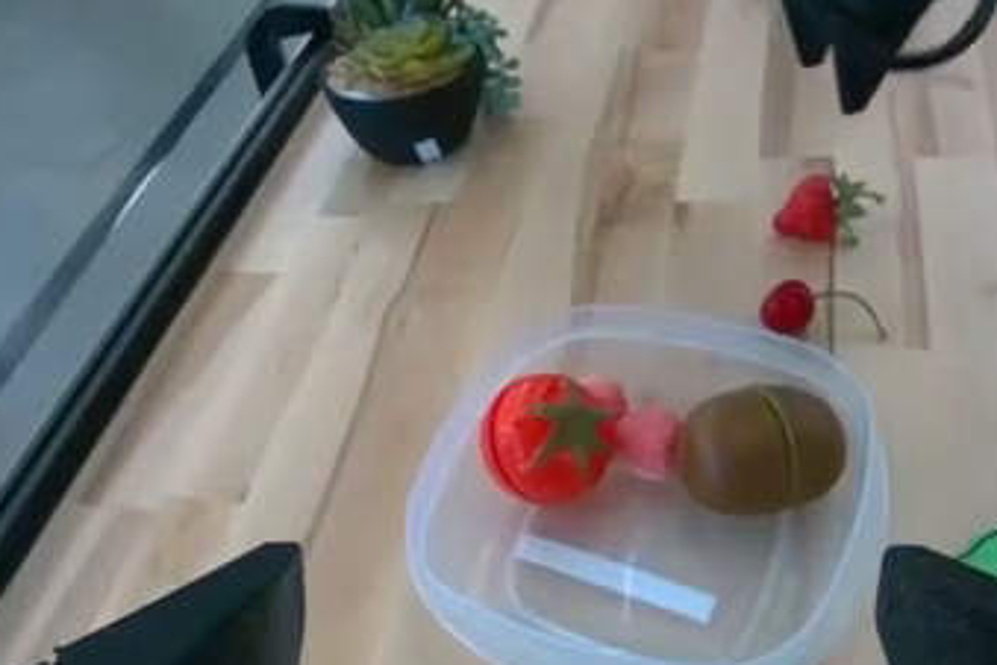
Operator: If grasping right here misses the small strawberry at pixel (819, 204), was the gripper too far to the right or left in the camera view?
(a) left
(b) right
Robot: (a) left
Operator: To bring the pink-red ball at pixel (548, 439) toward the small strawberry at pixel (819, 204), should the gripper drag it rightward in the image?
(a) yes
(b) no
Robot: (a) yes
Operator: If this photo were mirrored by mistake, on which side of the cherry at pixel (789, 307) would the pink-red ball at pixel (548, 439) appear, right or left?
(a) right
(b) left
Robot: (a) right
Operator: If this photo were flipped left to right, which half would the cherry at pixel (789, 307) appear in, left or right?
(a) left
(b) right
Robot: (a) left
